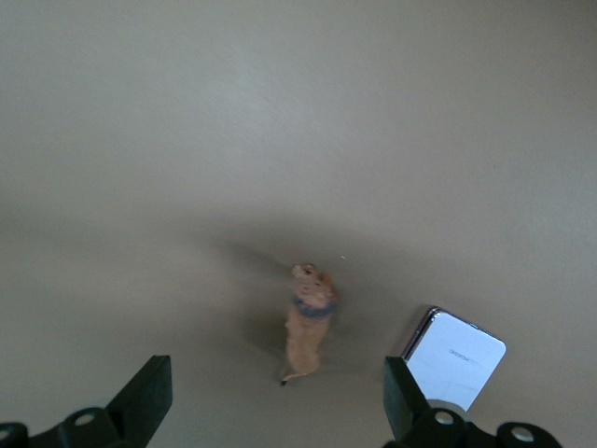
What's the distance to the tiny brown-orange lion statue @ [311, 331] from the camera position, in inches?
roughly 10.9 inches

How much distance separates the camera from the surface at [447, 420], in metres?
roughly 0.102 metres

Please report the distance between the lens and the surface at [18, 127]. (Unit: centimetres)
roughly 29.0 centimetres

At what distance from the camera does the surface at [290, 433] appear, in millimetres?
roughly 346 millimetres

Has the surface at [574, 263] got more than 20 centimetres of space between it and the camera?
yes

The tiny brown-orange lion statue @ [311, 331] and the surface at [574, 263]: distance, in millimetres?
roughly 251 millimetres

